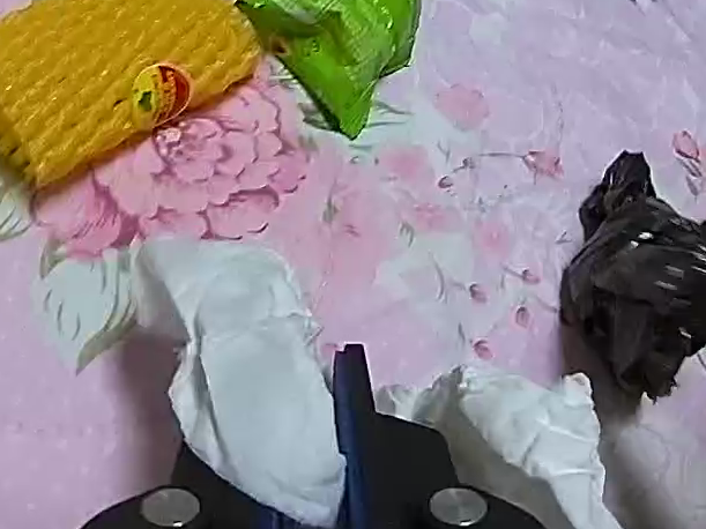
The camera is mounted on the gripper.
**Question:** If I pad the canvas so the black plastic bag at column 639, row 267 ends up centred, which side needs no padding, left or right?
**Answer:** left

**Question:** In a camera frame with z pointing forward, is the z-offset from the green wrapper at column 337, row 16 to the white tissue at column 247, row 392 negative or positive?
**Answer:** negative

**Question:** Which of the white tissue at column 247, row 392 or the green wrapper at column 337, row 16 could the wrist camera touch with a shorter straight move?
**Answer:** the white tissue

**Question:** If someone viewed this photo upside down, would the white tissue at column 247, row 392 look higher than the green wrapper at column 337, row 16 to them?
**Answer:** yes

